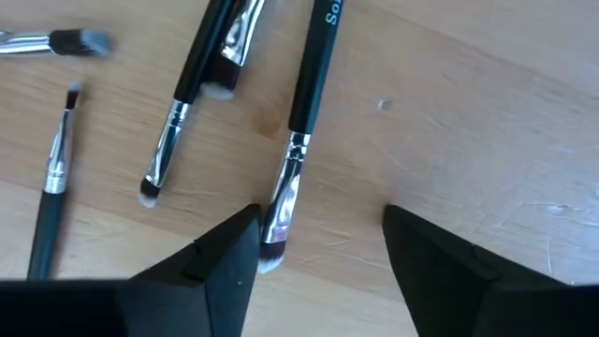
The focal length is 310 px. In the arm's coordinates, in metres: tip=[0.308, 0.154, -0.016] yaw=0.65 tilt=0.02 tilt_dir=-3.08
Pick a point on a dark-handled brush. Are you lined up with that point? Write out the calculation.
Dark-handled brush: at (282, 220)
Going straight down, the gripper lands at: (327, 217)
Offset right in the picture ≈ -0.016 m
Offset up in the picture ≈ 0.001 m
Picture right, in the arm's axes = (cos(yaw), sin(yaw)) = (cos(0.65), sin(0.65)) = (0.796, 0.605)
Picture up, in the arm's axes = (-sin(yaw), cos(yaw)) = (-0.605, 0.796)
Move = offset right × picture right + offset up × picture up = -0.016 × (0.796, 0.605) + 0.001 × (-0.605, 0.796) = (-0.013, -0.009) m
New position = tip + move = (0.308, 0.154) + (-0.013, -0.009) = (0.295, 0.145) m
Length of the move = √((-0.013)² + (-0.009)²) = 0.016 m
Lined up (within 0.02 m)? 0.016 < 0.02, so yes
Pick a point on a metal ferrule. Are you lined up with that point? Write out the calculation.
Metal ferrule: at (238, 38)
Going straight down, the gripper lands at: (327, 217)
Offset right in the picture ≈ -0.027 m
Offset up in the picture ≈ 0.058 m
Picture right, in the arm's axes = (cos(yaw), sin(yaw)) = (cos(0.65), sin(0.65)) = (0.796, 0.605)
Picture up, in the arm's axes = (-sin(yaw), cos(yaw)) = (-0.605, 0.796)
Move = offset right × picture right + offset up × picture up = -0.027 × (0.796, 0.605) + 0.058 × (-0.605, 0.796) = (-0.057, 0.030) m
New position = tip + move = (0.308, 0.154) + (-0.057, 0.030) = (0.251, 0.184) m
Length of the move = √((-0.057)² + 0.030²) = 0.064 m
Lined up (within 0.02 m)? 0.064 ≥ 0.02, so no
